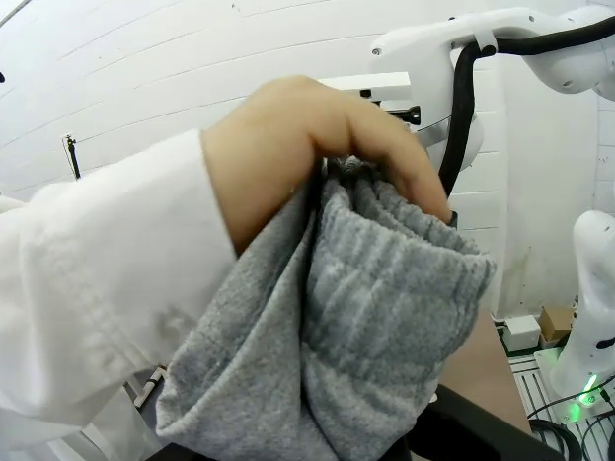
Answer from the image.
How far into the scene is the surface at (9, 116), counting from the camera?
1816 mm.
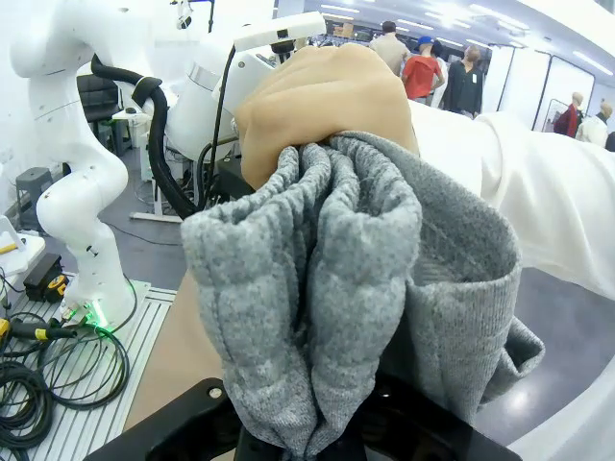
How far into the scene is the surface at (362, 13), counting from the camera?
5429 mm.
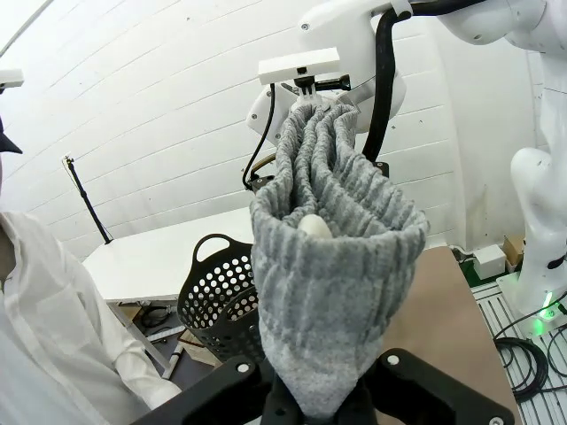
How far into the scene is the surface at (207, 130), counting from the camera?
1711 mm.
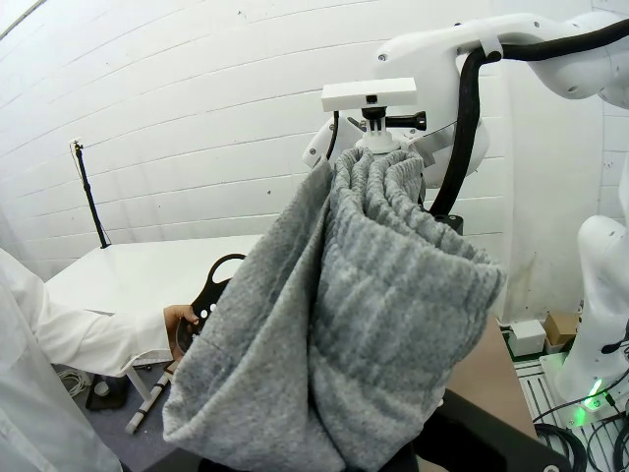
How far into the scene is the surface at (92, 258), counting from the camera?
1466 mm.
